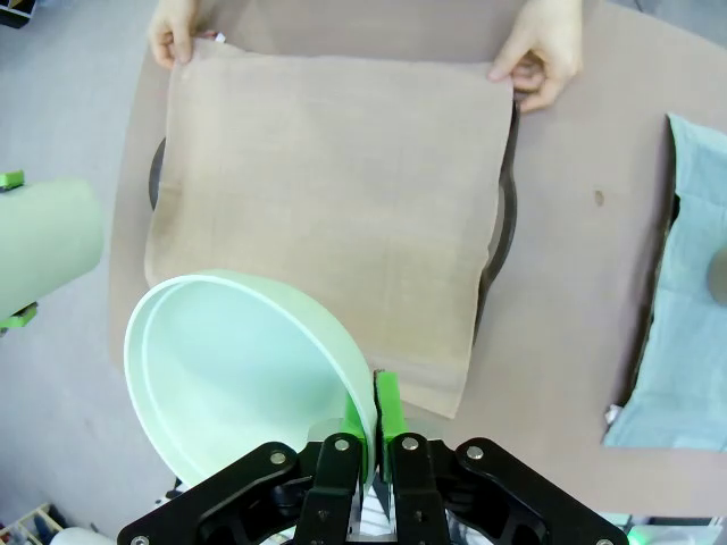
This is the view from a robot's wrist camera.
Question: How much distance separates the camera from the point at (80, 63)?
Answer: It's roughly 61.9in from the lens.

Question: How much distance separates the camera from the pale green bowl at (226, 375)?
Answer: It's roughly 6.7in from the lens.

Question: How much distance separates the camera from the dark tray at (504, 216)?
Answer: It's roughly 14.5in from the lens.

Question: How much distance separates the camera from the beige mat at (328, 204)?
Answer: It's roughly 17.0in from the lens.

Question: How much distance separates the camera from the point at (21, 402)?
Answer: It's roughly 81.1in from the lens.

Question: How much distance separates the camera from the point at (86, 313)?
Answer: It's roughly 68.3in from the lens.

